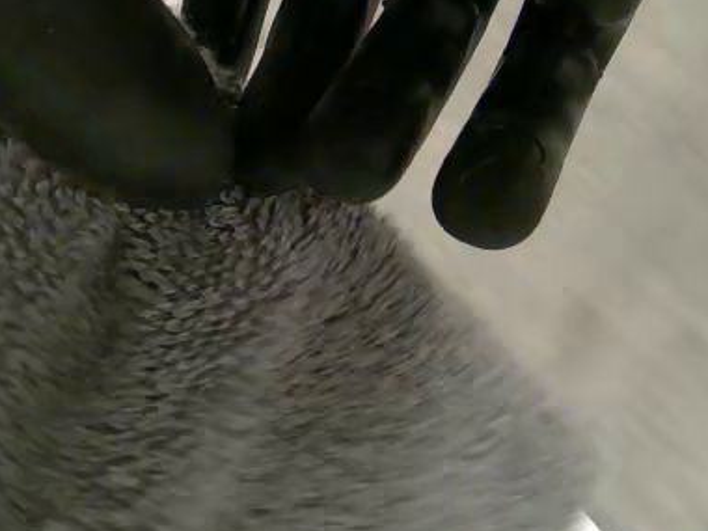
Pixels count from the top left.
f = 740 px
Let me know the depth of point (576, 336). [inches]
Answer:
24.4 inches
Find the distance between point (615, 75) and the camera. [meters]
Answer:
0.621 meters
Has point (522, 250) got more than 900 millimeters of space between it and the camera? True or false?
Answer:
false
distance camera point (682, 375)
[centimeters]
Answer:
57.8 centimeters
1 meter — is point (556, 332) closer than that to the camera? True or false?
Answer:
true
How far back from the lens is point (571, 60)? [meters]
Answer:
0.120 meters
